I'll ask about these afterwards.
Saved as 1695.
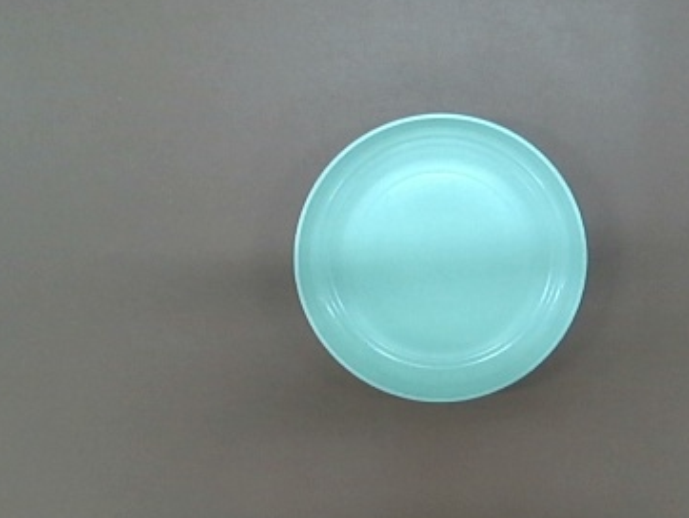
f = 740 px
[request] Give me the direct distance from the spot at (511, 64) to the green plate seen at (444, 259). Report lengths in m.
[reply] 0.139
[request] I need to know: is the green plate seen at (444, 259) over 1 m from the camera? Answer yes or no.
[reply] No.
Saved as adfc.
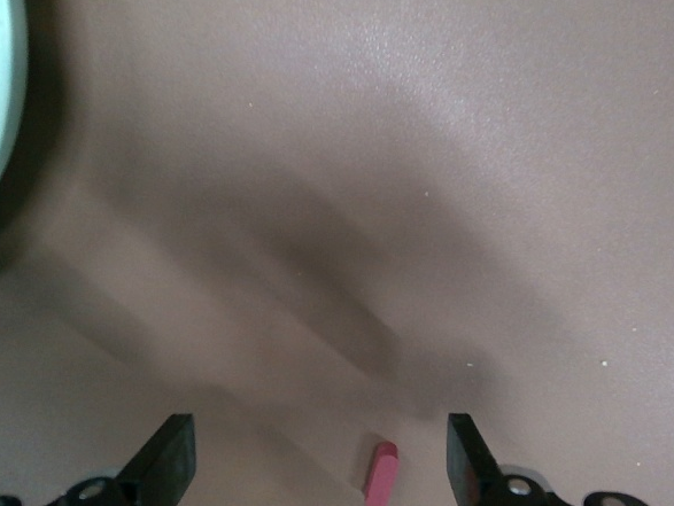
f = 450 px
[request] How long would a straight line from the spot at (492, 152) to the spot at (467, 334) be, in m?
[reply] 0.066
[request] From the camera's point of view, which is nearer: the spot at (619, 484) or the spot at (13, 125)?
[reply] spot at (13, 125)
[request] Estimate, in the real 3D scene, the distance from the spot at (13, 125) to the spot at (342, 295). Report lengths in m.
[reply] 0.112
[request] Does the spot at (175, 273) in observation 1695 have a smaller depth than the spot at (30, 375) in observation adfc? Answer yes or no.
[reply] No.
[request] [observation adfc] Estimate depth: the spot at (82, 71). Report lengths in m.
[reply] 0.146
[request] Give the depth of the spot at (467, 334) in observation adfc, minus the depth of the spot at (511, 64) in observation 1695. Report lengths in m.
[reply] -0.330
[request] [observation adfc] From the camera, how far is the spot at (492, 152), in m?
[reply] 0.146
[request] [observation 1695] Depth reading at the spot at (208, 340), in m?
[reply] 0.550
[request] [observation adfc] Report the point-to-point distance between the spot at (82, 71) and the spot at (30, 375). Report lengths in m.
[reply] 0.118
